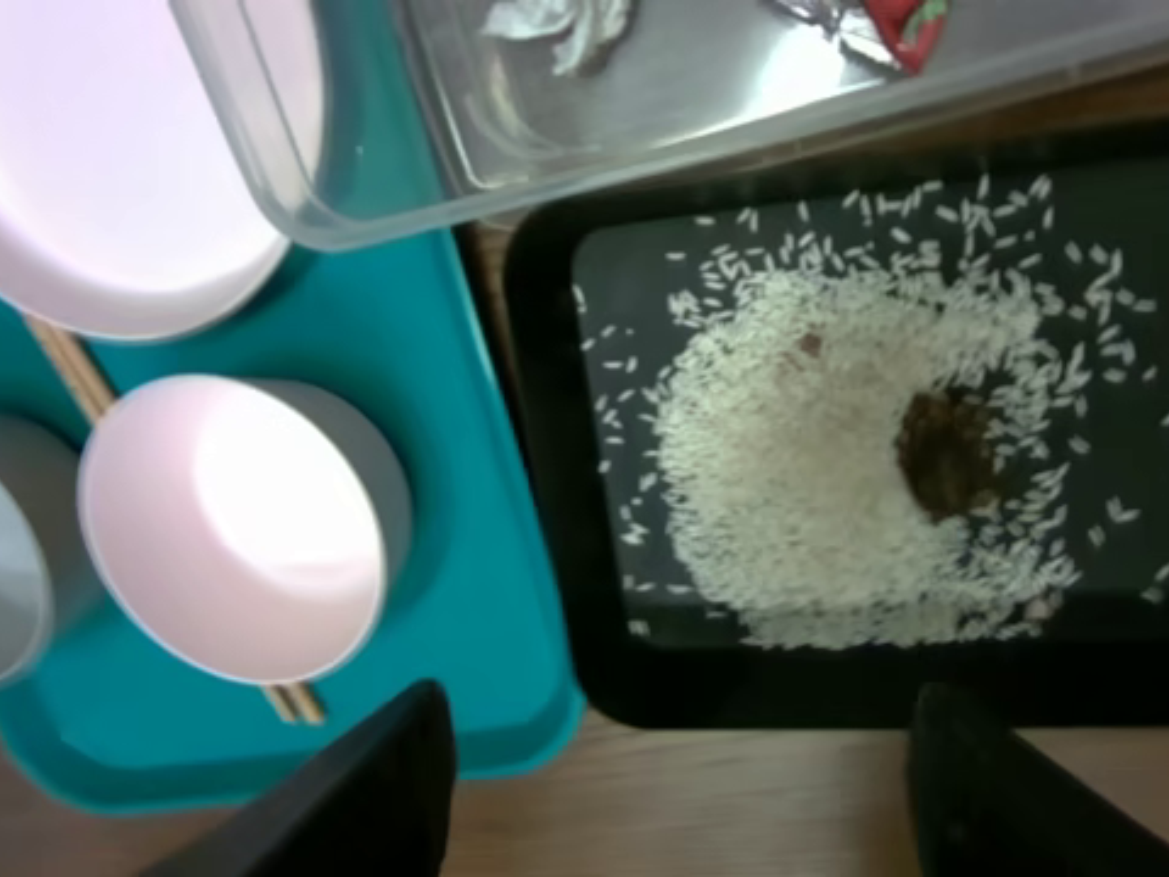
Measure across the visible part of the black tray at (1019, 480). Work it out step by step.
Real size ≈ 19.3 cm
Edge pixels: (977, 149), (1051, 722)
Size in the image = sqrt((1051 - 977)^2 + (722 - 149)^2) = 578 px
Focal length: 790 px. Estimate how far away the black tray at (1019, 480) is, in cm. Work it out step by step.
Distance = focal length * real size / size in the image = 790 * 19.3 / 578 = 26.4 cm
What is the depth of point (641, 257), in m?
0.279
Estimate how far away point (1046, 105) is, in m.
0.241
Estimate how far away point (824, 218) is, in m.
0.264
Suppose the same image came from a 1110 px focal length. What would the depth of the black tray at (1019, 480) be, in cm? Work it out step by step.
Distance = focal length * real size / size in the image = 1110 * 19.3 / 578 = 37.1 cm
